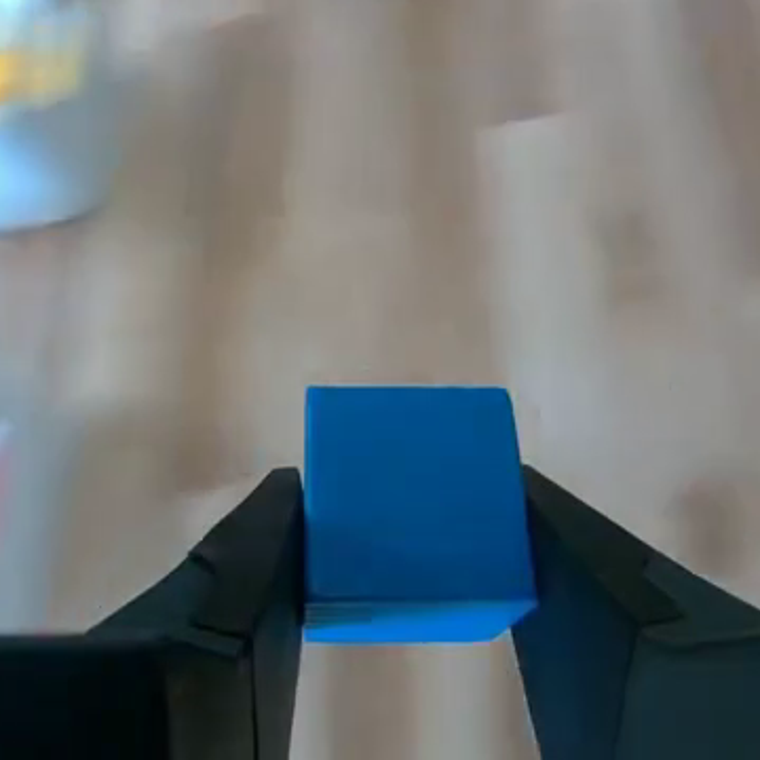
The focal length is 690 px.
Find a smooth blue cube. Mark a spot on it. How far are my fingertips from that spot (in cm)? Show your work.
Where the fingertips would meet: at (405, 505), depth ≈ 11.0 cm
Smooth blue cube: at (419, 568), depth ≈ 8.7 cm
Ahead = object depth − fingertip depth = 8.7 − 11.0 = -2.3 cm
Right of the fingertips ≈ 0.0 cm
Down from the fingertips ≈ 0.4 cm
Straight-line distance = √(ahead² + right² + down²) = √((-2.3)² + 0.0² + 0.4²) = 2.3 cm
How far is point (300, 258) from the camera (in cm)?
34.5
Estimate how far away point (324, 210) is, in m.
0.352
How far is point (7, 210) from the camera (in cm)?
36.5
